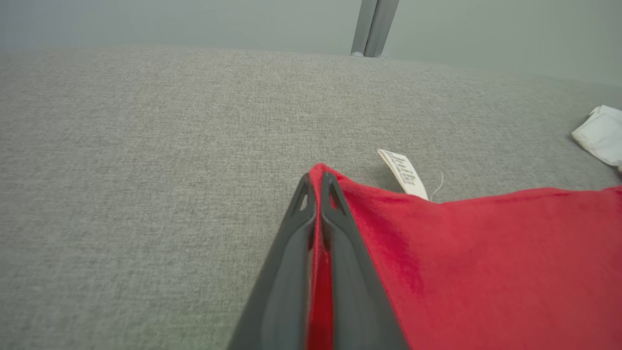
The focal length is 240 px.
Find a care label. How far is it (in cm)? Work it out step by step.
Pixel: (403, 172)
Edges: (389, 150), (422, 198)
Span in the image = √((422 - 389)² + (198 - 150)²) = 58 px
True span ≈ 3.2 cm
Depth = focal length · true span / span in the image = 240 · 3.2 / 58 = 13.2 cm
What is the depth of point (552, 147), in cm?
17.6
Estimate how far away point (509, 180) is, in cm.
14.8
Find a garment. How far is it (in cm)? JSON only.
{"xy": [486, 268], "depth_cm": 10.7}
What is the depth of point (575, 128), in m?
0.20
